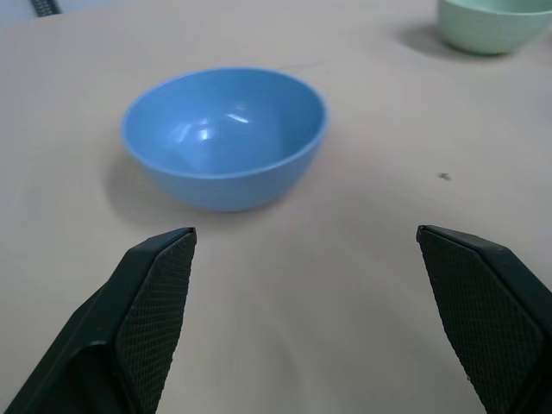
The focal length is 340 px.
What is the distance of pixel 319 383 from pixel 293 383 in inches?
0.50

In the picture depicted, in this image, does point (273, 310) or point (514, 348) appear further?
point (273, 310)

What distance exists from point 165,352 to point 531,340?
0.072m

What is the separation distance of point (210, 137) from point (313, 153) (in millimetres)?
115

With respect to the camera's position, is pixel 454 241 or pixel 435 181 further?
pixel 435 181

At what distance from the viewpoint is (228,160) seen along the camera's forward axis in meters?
0.278

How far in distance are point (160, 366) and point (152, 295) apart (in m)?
0.017

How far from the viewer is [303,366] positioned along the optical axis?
171 mm

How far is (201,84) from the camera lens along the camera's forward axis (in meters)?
0.290

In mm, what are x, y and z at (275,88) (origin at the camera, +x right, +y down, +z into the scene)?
(0, -98, 278)

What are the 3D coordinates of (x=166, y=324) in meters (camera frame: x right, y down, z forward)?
(-0.025, 0.026, 0.076)

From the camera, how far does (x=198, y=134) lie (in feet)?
0.975

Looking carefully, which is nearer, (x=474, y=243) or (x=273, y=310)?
(x=474, y=243)

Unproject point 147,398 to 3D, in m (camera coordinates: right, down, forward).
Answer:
(-0.025, 0.037, 0.066)

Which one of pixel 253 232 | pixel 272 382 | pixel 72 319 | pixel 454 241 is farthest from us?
pixel 253 232

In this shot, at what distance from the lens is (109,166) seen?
0.281 metres

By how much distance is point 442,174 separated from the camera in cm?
26.8

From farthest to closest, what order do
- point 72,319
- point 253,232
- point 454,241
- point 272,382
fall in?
point 253,232 > point 272,382 > point 454,241 > point 72,319

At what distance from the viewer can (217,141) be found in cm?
29.3

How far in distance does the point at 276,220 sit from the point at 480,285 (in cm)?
17.3

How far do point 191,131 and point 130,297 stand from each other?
0.829ft

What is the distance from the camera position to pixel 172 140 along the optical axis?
282 millimetres

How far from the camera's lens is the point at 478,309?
0.239 feet
